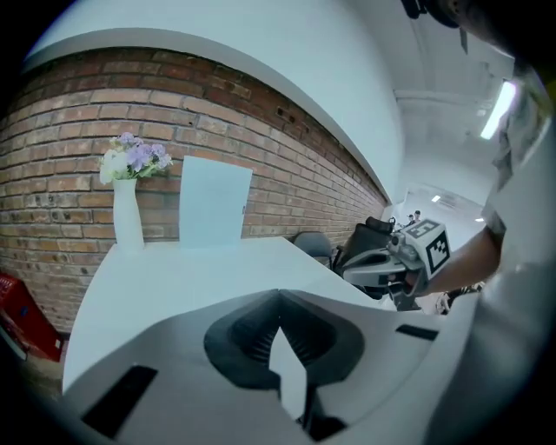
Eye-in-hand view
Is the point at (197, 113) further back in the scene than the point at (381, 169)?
no

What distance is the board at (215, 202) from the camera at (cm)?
around 44.4 centimeters

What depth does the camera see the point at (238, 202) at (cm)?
around 49.9 centimeters

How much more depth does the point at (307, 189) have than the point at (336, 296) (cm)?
around 41.2 centimeters

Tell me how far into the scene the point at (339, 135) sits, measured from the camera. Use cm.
around 67.5 centimeters

